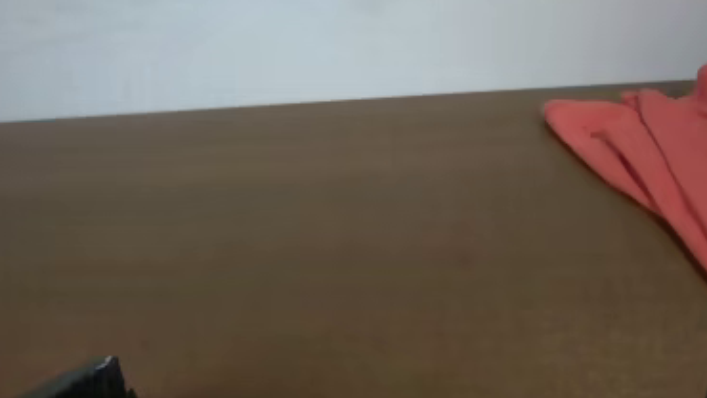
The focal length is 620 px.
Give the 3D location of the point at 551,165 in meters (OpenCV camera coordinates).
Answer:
(0.156, -0.026, 0.476)

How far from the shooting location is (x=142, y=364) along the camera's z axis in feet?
1.19

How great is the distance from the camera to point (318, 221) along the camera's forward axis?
1.508ft

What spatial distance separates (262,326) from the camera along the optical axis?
373 mm

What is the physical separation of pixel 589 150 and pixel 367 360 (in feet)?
0.84

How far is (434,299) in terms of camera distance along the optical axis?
36.9 centimetres

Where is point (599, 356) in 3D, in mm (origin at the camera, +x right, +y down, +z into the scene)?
(127, 81, 313)

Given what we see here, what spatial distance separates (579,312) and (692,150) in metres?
0.18

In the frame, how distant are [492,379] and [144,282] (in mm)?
239

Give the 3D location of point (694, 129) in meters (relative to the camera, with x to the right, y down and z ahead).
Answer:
(0.266, -0.054, 0.455)

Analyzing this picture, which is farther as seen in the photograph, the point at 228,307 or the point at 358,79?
the point at 358,79

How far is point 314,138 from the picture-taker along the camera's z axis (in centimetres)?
57.1

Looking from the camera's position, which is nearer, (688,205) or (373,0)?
(688,205)

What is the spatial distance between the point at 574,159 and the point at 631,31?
176 mm

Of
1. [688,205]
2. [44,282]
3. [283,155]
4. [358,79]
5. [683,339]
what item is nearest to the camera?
[683,339]

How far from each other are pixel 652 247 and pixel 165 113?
1.636 feet

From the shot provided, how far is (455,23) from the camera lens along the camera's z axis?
0.58 m

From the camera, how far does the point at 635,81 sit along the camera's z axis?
1.922 ft

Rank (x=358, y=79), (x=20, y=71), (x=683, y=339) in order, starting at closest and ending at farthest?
(x=683, y=339) < (x=358, y=79) < (x=20, y=71)

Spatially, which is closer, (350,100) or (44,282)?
(44,282)

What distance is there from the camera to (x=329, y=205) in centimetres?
47.3

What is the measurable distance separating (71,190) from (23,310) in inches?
6.15

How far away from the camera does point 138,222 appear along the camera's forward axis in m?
0.49
